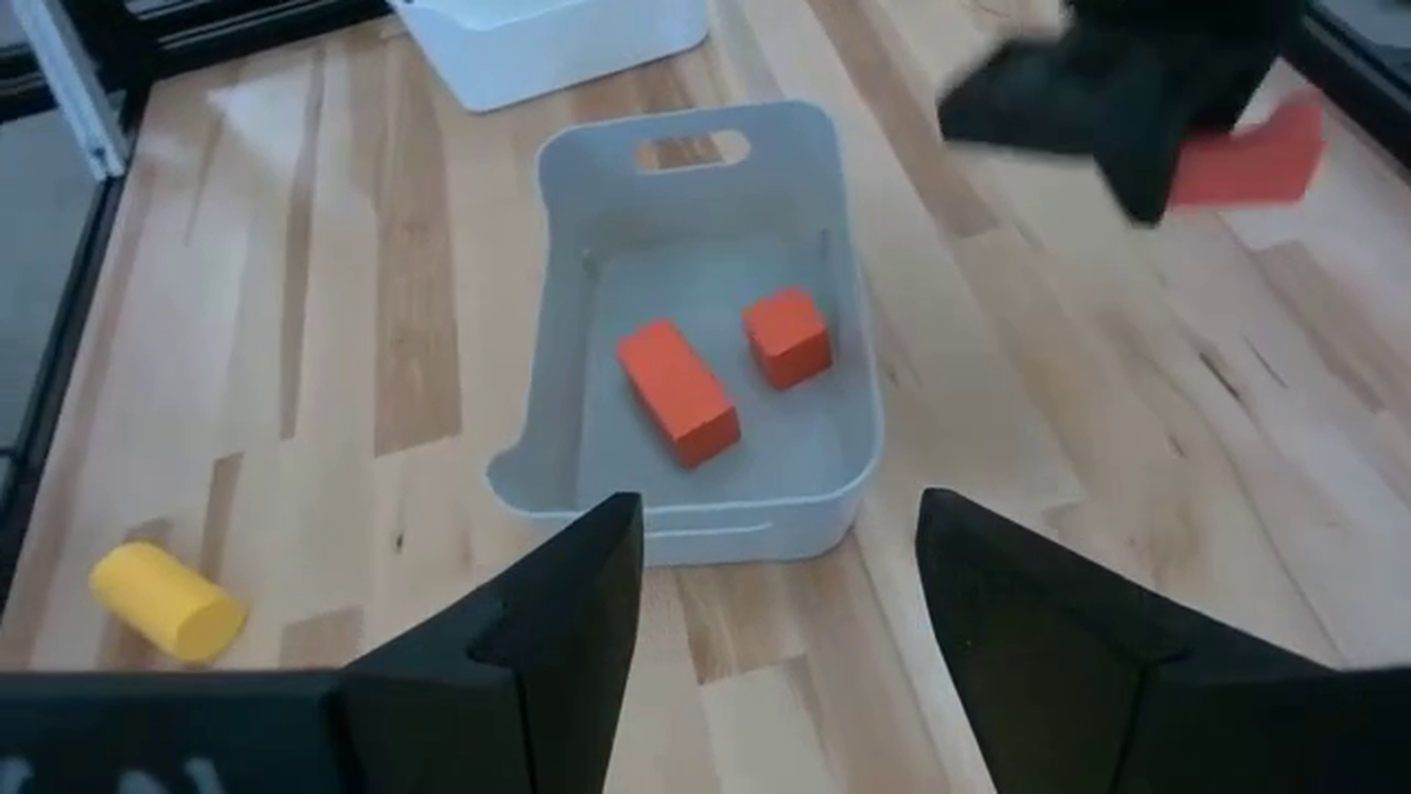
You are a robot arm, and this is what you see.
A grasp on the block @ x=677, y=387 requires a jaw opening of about 3.1 cm.
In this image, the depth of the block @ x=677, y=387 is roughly 30.9 cm.
